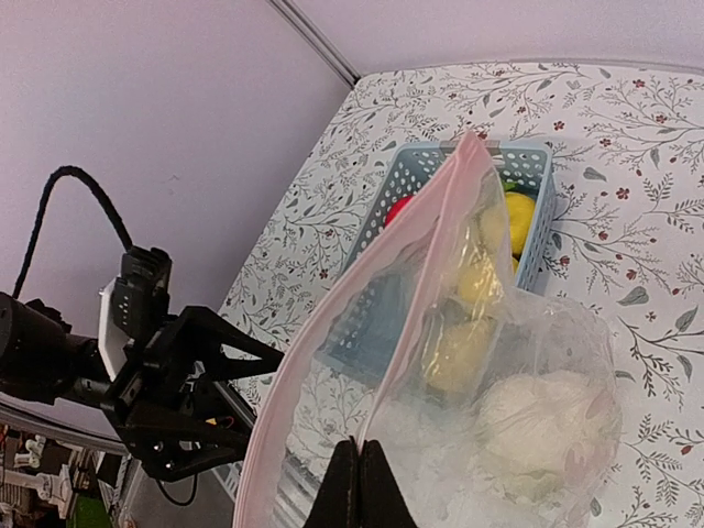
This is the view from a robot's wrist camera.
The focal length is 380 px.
The depth gap between the surface at (69,378) and the farther surface at (601,448) is 4.0 centimetres.
Going straight from the surface at (202,424) to the surface at (645,202) covers 46.2 centimetres.
From the look of it, the surface at (256,111) is 73.3 centimetres from the camera.
As the crow flies, the surface at (601,448) to the surface at (617,290) is 15.7 centimetres.
Between the surface at (77,332) and the surface at (202,424), the greater distance from the camera belongs to the surface at (77,332).
In this image, the depth of the surface at (617,290) is roughly 31.5 centimetres.
The distance between the camera and the surface at (645,202) comes out to 32.7 centimetres.
